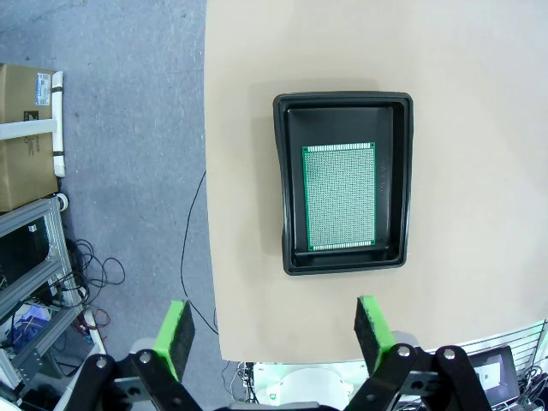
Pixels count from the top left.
Prompt: what is distance of the spot at pixel [212, 56] to the camera
(in cm) Leave out the unit.
Response: 29.4

Prompt: What depth does the camera see the spot at pixel [102, 71] at (cm)? Leave out the unit.
Response: 108.9

Prompt: Is the spot at pixel [125, 272] or is the spot at pixel [114, 71] the farther one from the camera?
Response: spot at pixel [125, 272]

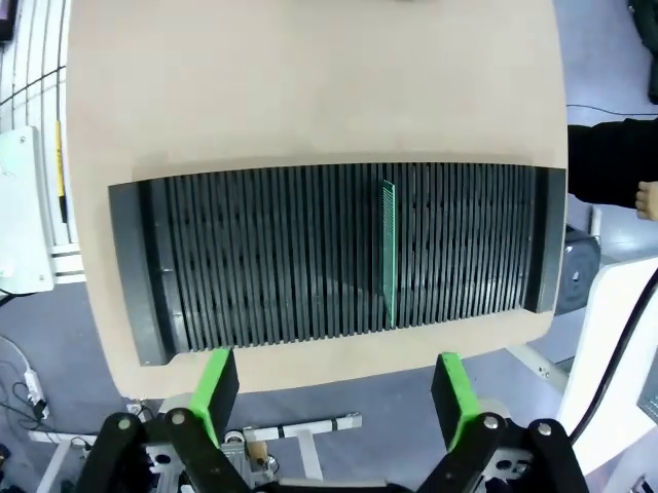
Prompt: what is distance of the spot at pixel [189, 267] to the camera
(in cm) Leave out the unit.
Response: 33.3

Prompt: What depth does the camera see the spot at pixel [641, 254] at (cm)? Leave out the unit.
Response: 169.9

Prompt: Is the spot at pixel [536, 257] or is the spot at pixel [578, 101] the farther one from the camera?
Response: spot at pixel [578, 101]

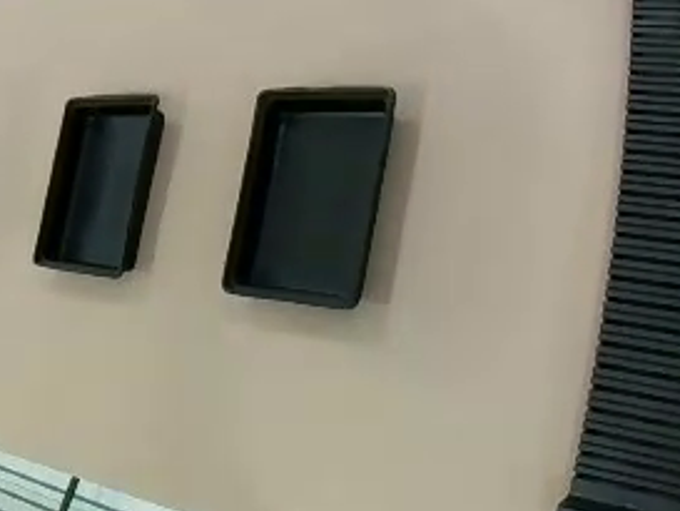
Prompt: what is distance of the spot at pixel [108, 437] to the camera
(in cm) Leave out the unit.
Response: 85.9

Prompt: What depth does the camera see the spot at pixel [347, 160] at (cm)? Leave out the unit.
Response: 78.4

Prompt: Is the spot at pixel [397, 155] or is the spot at pixel [618, 347] the farther one from the camera?
Response: spot at pixel [397, 155]

